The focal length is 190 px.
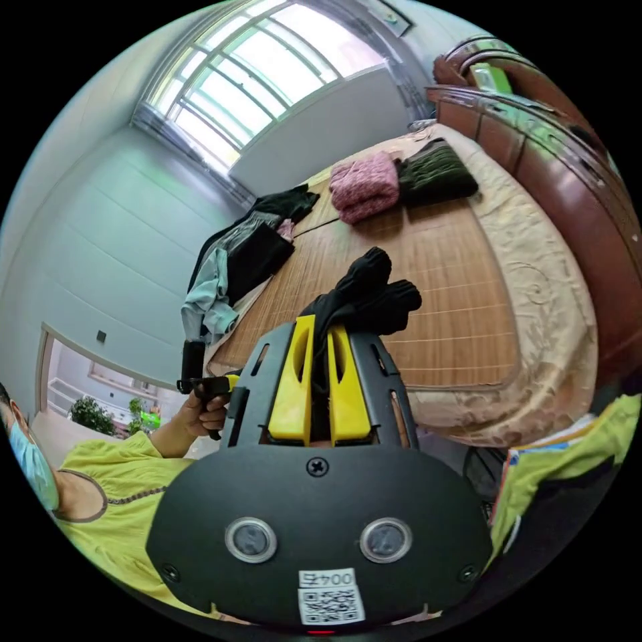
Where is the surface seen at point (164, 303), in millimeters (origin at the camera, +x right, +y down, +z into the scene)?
(-2006, -266, 1884)

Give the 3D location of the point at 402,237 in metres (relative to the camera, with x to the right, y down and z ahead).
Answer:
(0.306, -0.324, 0.619)

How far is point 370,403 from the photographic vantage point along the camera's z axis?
6.8 cm

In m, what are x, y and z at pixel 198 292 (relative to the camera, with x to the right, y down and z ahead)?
(-0.710, -0.183, 0.939)

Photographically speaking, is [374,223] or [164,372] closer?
[374,223]

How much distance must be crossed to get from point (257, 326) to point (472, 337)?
2.879ft

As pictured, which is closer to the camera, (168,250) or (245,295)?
(245,295)

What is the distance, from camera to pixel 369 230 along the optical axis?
735mm

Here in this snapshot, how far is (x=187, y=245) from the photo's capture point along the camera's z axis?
2.118 meters

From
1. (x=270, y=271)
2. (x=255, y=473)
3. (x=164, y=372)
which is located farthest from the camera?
(x=164, y=372)

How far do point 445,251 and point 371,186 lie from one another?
1.322 feet

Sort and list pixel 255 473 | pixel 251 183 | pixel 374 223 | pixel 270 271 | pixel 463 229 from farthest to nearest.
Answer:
1. pixel 251 183
2. pixel 270 271
3. pixel 374 223
4. pixel 463 229
5. pixel 255 473

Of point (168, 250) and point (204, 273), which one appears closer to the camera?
point (204, 273)

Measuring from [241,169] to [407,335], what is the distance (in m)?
3.378

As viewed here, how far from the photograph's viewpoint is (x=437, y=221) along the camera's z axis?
21.75 inches

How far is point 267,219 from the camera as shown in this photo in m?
1.085

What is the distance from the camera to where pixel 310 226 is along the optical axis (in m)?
1.030

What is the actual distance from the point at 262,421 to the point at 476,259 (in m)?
0.647

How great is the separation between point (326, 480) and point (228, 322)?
1.052m

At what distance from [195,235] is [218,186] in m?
1.056

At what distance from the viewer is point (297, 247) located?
3.285 ft

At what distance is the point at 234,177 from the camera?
2348 mm

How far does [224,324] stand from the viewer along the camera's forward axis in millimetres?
945
